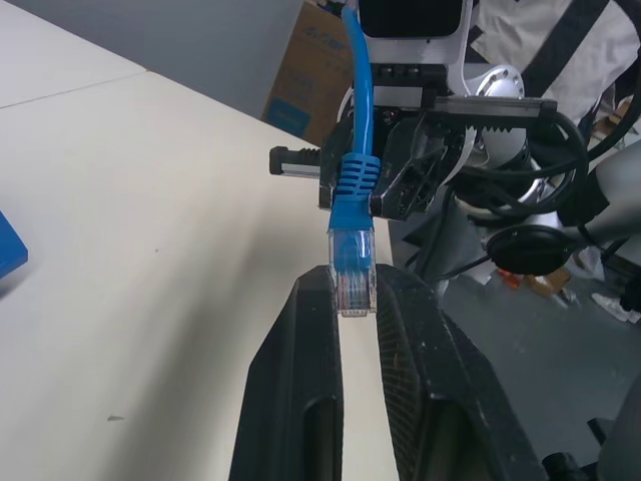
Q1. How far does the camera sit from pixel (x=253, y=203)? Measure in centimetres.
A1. It's roughly 40.3 cm from the lens.

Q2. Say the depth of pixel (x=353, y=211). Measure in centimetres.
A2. Pixel (x=353, y=211) sits about 11.0 cm away.

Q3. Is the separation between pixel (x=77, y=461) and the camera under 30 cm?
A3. Yes

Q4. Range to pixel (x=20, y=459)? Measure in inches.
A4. Roughly 6.1 in from the viewpoint.

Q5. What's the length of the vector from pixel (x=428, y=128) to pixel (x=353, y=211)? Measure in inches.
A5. Looks like 2.6 in.

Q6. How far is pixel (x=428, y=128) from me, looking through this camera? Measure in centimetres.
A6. 15.3 cm or so.

